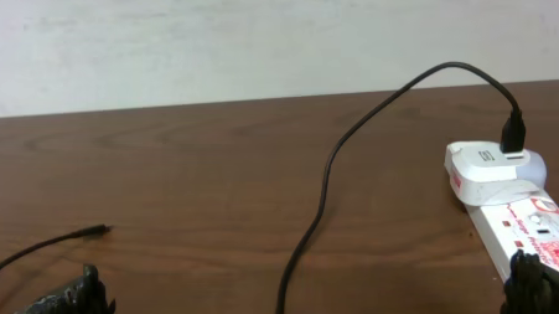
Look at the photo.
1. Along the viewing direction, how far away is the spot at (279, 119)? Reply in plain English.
I'd say 56.0 centimeters.
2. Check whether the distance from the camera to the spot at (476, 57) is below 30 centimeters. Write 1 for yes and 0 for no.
0
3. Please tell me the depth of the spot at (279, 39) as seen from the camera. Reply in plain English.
Estimated at 57.7 centimeters.
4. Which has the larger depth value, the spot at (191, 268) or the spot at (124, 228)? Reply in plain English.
The spot at (124, 228), I'd say.
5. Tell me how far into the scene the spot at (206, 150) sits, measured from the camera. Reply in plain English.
51.1 centimeters or so.
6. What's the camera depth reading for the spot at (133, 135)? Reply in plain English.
Looks like 57.3 centimeters.
